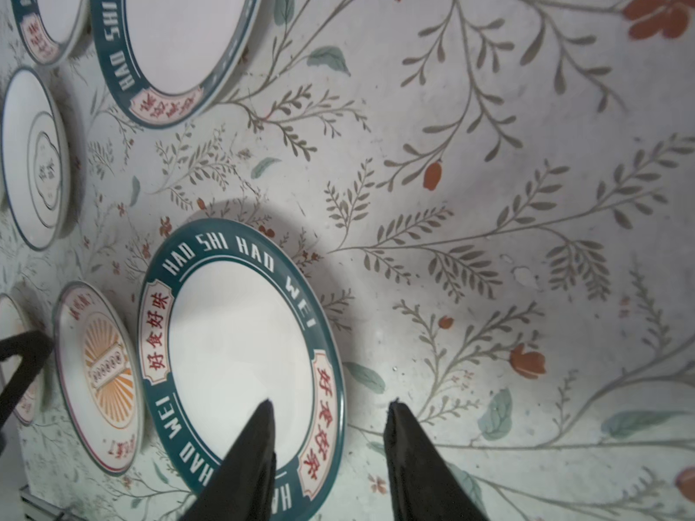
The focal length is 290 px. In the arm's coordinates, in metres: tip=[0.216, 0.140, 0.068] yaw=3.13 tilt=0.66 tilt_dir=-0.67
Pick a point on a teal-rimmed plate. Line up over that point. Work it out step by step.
Teal-rimmed plate: at (235, 333)
Going straight down, the gripper lands at: (397, 355)
Offset right in the image ≈ -0.113 m
Offset up in the image ≈ -0.008 m, after correcting for the viewing angle (in raw pixels, the point is above the landing spot)
Image right, in the arm's axes = (cos(yaw), sin(yaw)) = (cos(3.13), sin(3.13)) = (-1.000, 0.012)
Image up, in the arm's axes = (-sin(yaw), cos(yaw)) = (-0.012, -1.000)
Move = offset right × image right + offset up × image up = -0.113 × (-1.000, 0.012) + (-0.008) × (-0.012, -1.000) = (0.113, 0.007) m
Goal = tip + move = (0.216, 0.140) + (0.113, 0.007) = (0.329, 0.147) m
Length of the move = √(0.113² + 0.007²) = 0.113 m
Already lined up (within 0.02 m)? 0.113 ≥ 0.02, so no
